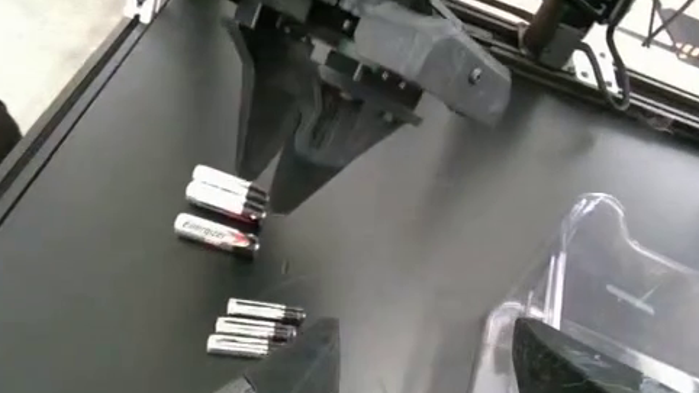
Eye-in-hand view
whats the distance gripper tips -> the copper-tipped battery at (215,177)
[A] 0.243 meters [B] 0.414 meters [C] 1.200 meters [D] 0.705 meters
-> A
